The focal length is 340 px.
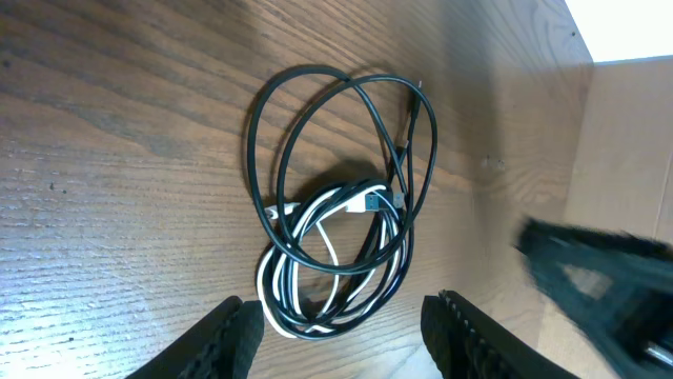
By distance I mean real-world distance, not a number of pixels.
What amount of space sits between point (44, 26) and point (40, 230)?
3.18 inches

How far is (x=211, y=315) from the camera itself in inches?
3.00

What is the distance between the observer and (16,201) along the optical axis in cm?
13.4

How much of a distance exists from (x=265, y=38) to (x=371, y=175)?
13.6 centimetres

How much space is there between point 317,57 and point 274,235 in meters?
0.120

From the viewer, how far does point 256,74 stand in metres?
0.198

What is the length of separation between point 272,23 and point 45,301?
179 mm

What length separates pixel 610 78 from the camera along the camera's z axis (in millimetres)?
776

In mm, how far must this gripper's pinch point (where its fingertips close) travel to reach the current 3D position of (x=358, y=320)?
191

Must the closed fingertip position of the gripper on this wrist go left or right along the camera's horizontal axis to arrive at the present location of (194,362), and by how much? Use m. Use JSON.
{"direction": "left", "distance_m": 0.025}

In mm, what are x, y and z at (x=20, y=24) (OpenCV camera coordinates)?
(-119, -62, 127)

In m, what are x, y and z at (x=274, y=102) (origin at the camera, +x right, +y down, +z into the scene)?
(-0.040, -0.054, 0.210)

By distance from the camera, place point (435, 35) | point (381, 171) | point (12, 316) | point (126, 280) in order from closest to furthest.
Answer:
point (12, 316), point (126, 280), point (381, 171), point (435, 35)

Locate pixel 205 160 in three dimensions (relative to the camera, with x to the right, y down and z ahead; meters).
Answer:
(-0.073, -0.016, 0.185)

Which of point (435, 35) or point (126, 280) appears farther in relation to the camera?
point (435, 35)

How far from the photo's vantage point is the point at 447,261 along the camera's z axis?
415 mm

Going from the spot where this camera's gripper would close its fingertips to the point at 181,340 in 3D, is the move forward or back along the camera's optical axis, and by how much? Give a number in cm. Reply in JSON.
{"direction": "back", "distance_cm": 3.0}

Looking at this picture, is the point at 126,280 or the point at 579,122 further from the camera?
the point at 579,122

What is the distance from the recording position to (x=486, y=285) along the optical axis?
0.527 metres

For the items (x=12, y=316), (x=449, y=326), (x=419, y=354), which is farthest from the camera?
(x=419, y=354)

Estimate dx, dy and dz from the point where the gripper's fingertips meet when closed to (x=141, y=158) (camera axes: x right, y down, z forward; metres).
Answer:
(-0.094, -0.049, 0.067)

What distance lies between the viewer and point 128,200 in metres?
0.162

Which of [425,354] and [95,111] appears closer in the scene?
[95,111]

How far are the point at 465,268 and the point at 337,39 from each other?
349 millimetres

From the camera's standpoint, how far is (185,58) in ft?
0.557

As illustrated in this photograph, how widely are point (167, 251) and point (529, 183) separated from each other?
1.968 ft

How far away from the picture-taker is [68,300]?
0.494 feet
